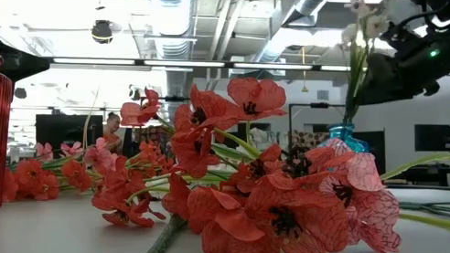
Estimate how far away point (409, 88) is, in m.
0.50
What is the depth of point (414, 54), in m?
0.45
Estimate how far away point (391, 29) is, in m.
0.46
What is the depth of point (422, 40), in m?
0.44
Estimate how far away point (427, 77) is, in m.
0.45
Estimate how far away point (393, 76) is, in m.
0.42
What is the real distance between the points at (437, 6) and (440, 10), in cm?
0.6
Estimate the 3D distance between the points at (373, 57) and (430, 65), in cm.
8.3
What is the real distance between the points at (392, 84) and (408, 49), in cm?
8.3
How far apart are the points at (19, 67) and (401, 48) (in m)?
0.57
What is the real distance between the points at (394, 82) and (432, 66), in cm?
7.2
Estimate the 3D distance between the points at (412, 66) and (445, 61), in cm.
3.8
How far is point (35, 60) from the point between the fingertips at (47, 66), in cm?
1.6
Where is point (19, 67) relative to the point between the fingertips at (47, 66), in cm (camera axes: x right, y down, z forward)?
-2.8, 0.7, -2.1
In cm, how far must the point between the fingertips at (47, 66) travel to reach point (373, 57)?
47.3
